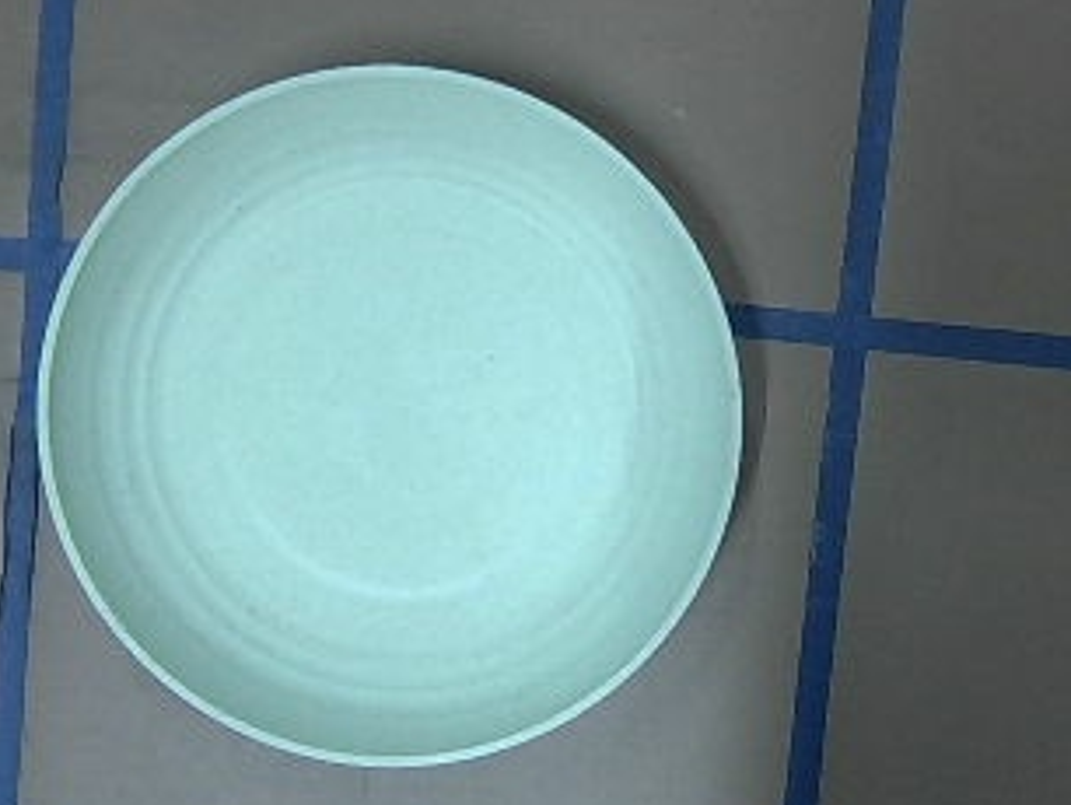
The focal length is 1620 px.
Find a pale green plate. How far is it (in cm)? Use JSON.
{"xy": [393, 418], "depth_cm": 48.5}
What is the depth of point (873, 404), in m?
0.49
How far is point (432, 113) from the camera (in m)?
0.47
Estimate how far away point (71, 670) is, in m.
0.49
